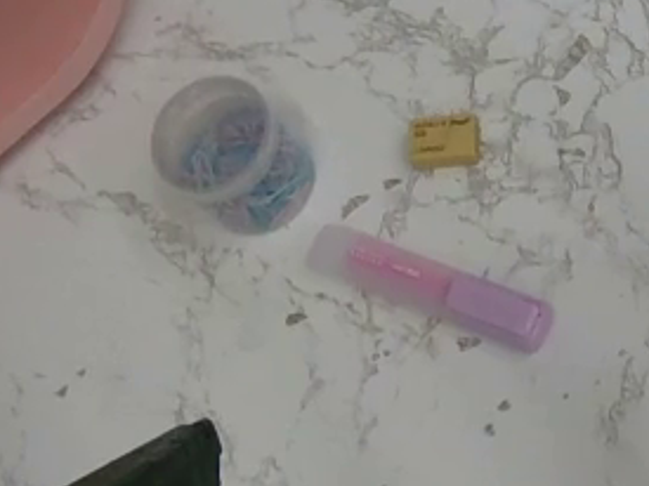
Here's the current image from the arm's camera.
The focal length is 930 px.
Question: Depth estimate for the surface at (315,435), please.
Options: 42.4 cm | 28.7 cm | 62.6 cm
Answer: 42.4 cm

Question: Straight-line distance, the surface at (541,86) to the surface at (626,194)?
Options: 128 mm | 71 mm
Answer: 71 mm

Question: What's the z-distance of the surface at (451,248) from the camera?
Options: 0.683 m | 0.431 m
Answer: 0.431 m

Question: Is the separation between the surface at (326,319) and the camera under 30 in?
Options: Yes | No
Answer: Yes

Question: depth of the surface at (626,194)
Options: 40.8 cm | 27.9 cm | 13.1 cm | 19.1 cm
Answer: 40.8 cm

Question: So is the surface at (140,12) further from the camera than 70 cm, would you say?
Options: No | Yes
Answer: No

